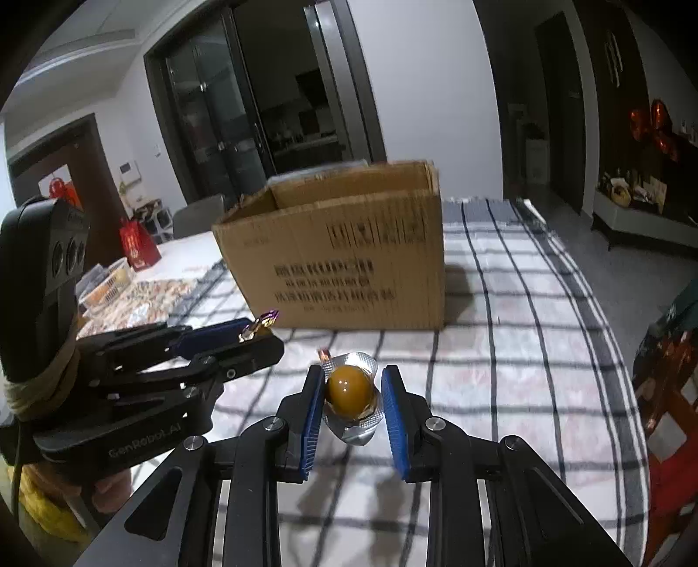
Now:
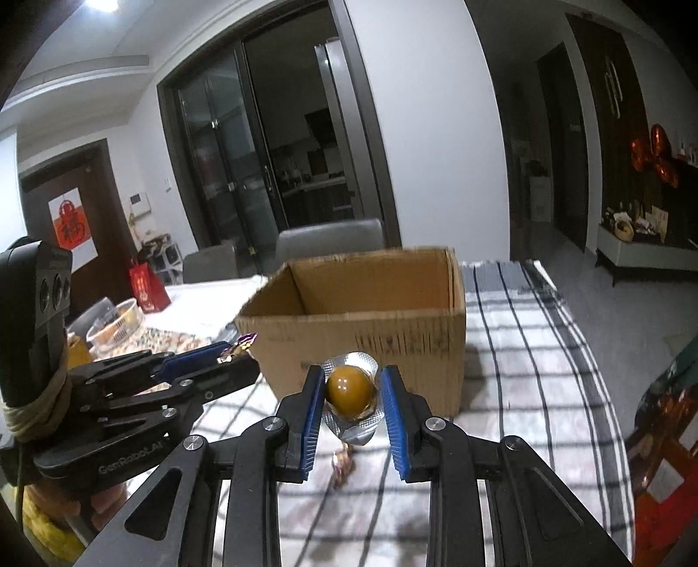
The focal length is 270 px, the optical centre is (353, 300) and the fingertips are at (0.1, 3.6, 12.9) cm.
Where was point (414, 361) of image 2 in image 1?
[389, 254]
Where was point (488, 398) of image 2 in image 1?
[476, 313]
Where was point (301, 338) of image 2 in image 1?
[275, 237]
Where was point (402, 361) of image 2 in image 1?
[377, 255]
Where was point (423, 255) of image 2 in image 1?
[402, 168]
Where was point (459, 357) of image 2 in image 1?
[438, 254]
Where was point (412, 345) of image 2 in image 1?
[385, 233]
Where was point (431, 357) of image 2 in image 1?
[406, 249]
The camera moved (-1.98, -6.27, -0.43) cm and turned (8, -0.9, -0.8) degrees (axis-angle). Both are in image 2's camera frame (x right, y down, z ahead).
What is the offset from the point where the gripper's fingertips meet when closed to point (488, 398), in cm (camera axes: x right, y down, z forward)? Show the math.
Match in image 1: (476, 313)
Lens distortion: too large to triangulate
Depth by eye ≈ 28.2 cm
Right of the camera ≈ 16.5 cm
Down from the camera ≈ 11.9 cm
Offset = (right, down, depth) − fingertips = (16.5, 11.9, 28.2) − (0.1, 3.6, 12.9) = (16.4, 8.3, 15.3) cm
Would the fingertips close on that exact spot? no
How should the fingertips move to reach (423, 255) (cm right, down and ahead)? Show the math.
Match in image 1: (402, 168)
Lens distortion: too large to triangulate
Depth by eye ≈ 32.7 cm
Right of the camera ≈ 8.9 cm
Down from the camera ≈ -5.7 cm
Offset = (right, down, depth) − fingertips = (8.9, -5.7, 32.7) − (0.1, 3.6, 12.9) = (8.8, -9.3, 19.8) cm
Would the fingertips close on that exact spot? no
